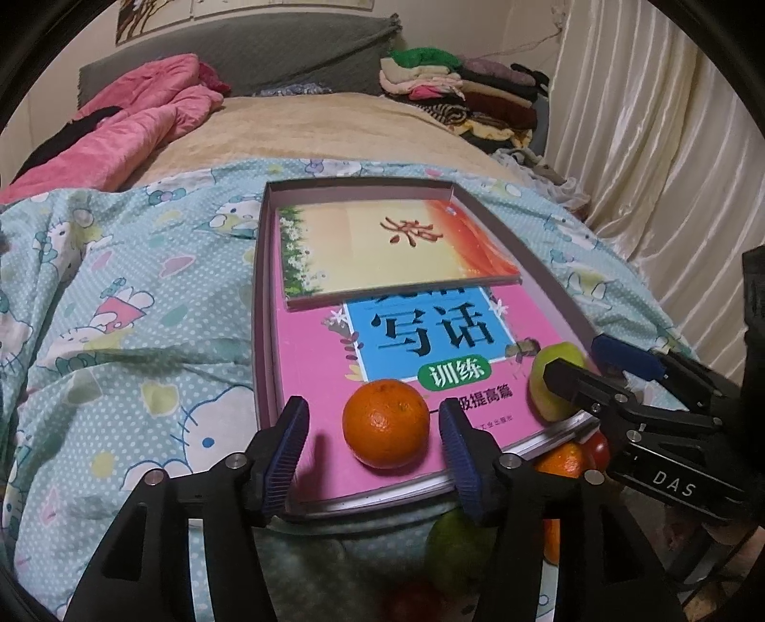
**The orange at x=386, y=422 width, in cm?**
3.8 centimetres.

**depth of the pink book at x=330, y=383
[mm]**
163 millimetres.

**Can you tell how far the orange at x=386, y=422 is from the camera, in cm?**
11.7 centimetres.

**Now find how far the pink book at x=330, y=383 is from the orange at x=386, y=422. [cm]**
5.6 centimetres.

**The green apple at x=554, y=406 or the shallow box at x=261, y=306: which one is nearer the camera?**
The green apple.

